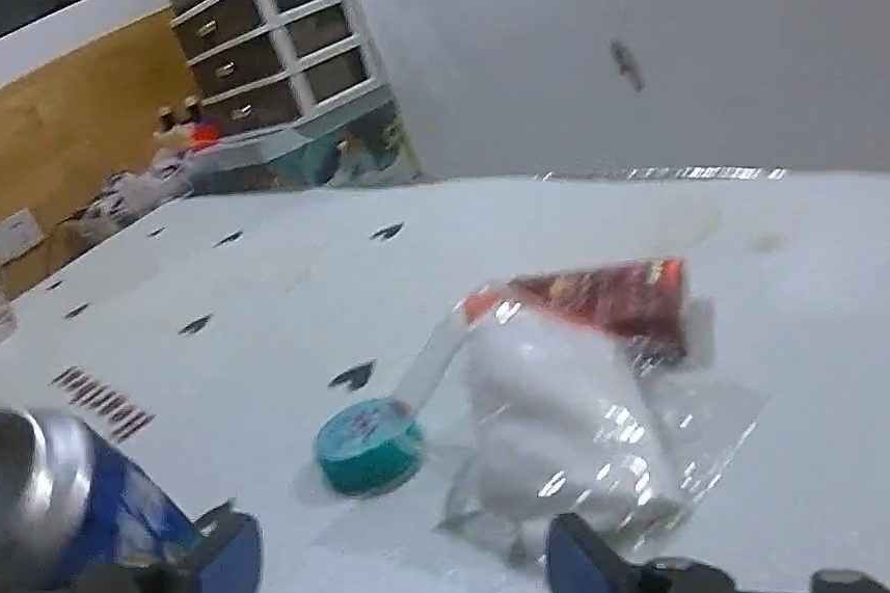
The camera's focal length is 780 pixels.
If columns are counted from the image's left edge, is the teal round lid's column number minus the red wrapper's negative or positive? Negative.
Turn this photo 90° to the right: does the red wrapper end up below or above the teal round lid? Below.
